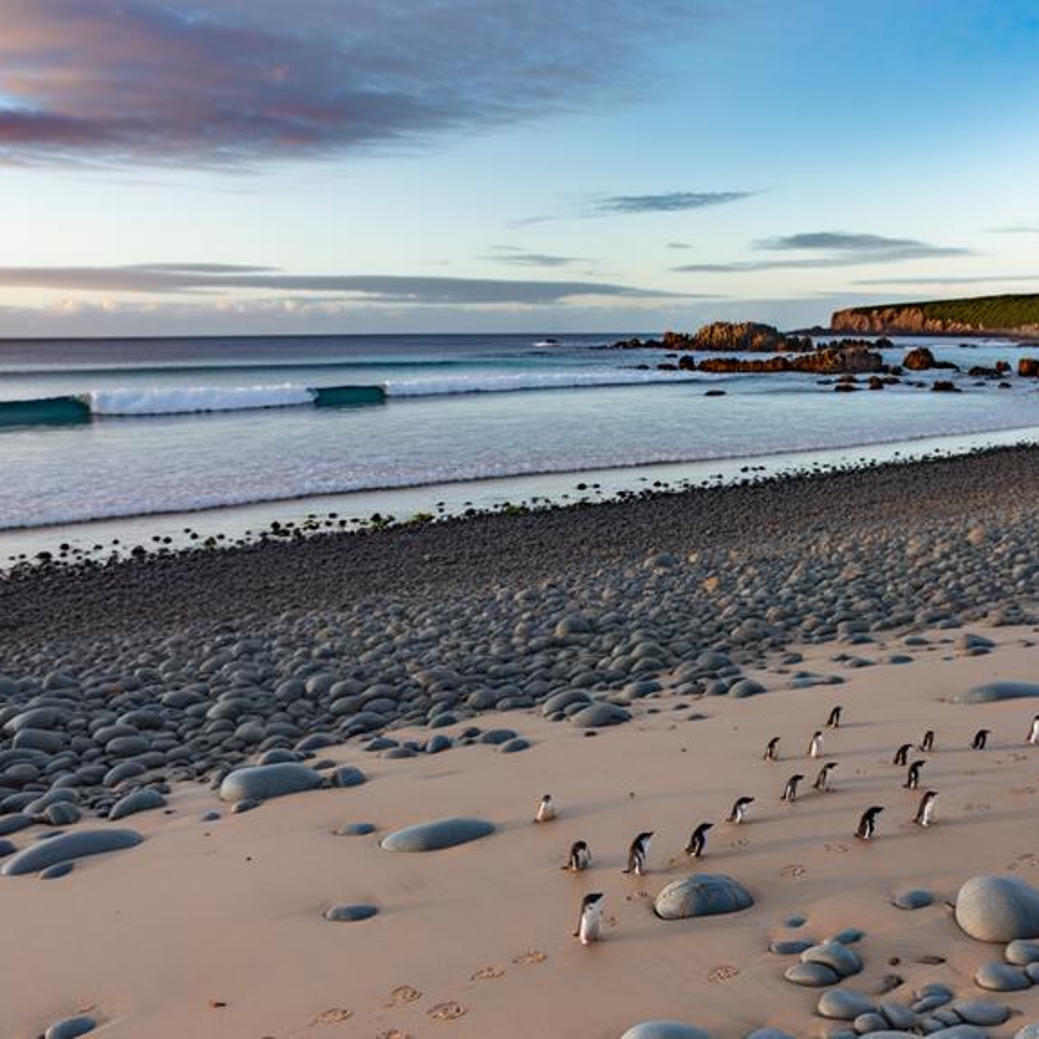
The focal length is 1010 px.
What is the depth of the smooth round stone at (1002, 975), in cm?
342.2
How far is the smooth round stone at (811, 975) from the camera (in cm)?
355.3
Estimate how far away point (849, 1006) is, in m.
3.34
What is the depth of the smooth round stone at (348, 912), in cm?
437.1
